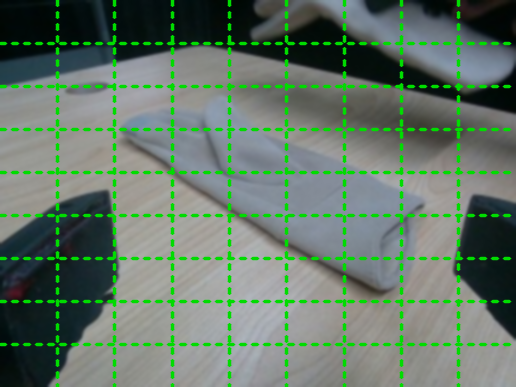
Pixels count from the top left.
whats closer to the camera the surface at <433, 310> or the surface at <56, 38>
surface at <433, 310>

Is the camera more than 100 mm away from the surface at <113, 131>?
Yes.

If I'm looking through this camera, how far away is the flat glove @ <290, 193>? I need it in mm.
229

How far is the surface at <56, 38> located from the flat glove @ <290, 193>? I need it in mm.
1592

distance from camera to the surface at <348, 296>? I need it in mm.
162

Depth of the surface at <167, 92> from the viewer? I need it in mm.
399

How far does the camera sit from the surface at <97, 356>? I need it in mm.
134

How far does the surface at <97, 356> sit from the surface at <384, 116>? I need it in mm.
306

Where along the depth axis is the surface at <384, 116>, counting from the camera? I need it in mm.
336

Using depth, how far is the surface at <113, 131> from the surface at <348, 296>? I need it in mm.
252

